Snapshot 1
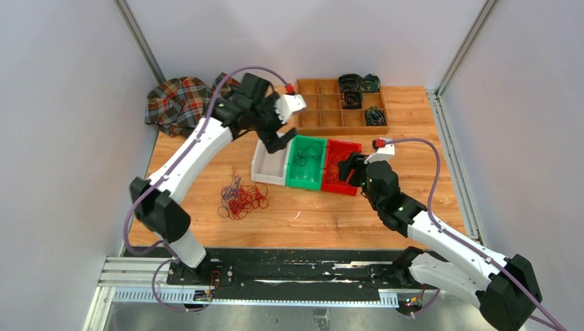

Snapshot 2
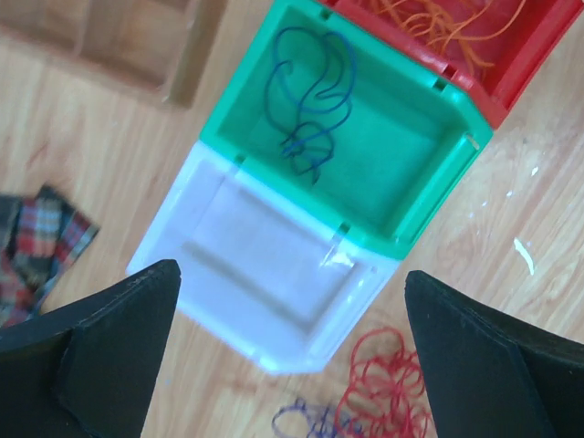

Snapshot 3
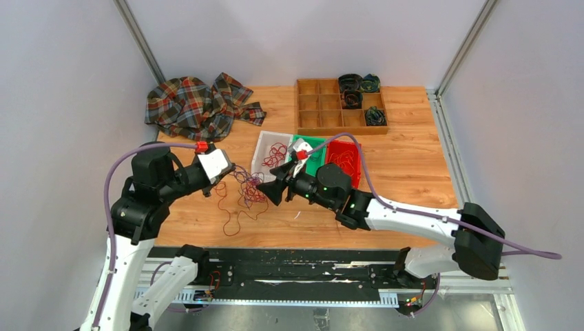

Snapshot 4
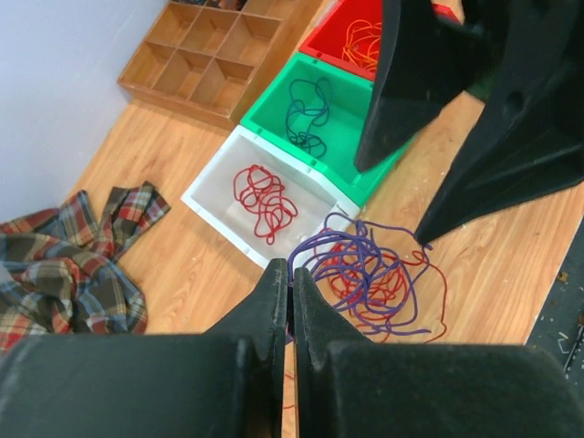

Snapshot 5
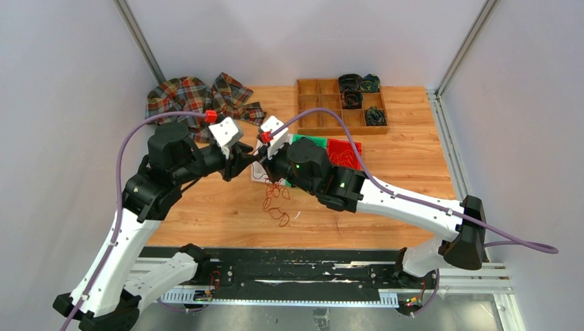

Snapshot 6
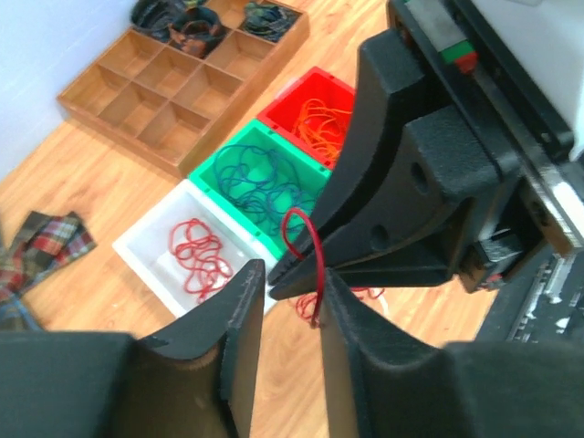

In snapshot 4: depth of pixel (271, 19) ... 59.1 cm.
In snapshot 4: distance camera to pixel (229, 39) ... 61.9 cm.
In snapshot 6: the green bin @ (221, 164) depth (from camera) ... 51.3 cm.
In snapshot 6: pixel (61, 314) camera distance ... 51.7 cm.
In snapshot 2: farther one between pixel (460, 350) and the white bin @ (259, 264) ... The white bin @ (259, 264).
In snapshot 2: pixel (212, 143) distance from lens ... 28.3 cm.
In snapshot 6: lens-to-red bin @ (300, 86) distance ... 54.5 cm.
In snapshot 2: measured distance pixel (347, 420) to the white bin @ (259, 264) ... 17.5 cm.
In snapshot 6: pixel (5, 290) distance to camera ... 51.1 cm.
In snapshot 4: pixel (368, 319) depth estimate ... 43.5 cm.
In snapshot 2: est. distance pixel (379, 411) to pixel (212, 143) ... 29.2 cm.
